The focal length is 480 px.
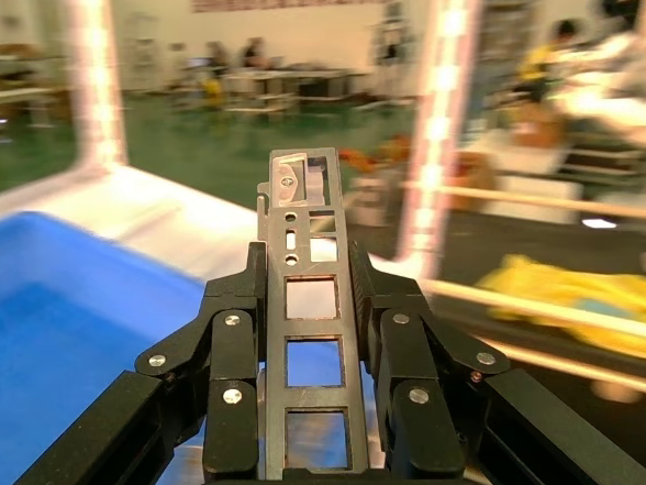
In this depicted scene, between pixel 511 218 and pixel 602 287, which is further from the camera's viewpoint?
pixel 511 218

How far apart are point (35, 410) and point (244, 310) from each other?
11.29 inches

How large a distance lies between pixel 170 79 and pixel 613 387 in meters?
6.21

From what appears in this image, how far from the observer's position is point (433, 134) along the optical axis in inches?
18.80

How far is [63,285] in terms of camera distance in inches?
17.16

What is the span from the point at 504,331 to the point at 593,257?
47.8 centimetres

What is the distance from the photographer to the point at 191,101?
6.36m

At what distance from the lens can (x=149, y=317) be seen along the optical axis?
1.329ft

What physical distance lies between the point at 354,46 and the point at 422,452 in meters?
6.12

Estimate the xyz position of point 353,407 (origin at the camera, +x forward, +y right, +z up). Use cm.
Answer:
(13.1, 0.8, -4.5)

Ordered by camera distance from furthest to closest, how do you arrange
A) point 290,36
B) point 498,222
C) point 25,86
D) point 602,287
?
point 290,36 > point 25,86 > point 498,222 > point 602,287

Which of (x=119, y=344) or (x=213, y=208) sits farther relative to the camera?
(x=213, y=208)

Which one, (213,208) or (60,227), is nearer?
(60,227)

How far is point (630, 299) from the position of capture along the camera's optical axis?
1.05 meters

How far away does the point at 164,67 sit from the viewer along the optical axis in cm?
624.0

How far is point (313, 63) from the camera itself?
588.4cm

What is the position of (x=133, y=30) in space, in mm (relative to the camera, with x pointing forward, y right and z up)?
(6094, -2479, 2773)

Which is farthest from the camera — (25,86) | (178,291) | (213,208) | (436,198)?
(25,86)

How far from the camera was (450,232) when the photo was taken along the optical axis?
4.823 feet

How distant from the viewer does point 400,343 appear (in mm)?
115

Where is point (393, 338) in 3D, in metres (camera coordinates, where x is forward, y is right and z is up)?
(0.116, 0.017, -0.023)

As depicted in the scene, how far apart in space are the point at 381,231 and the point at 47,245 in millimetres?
1136

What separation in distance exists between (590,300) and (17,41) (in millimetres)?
5412
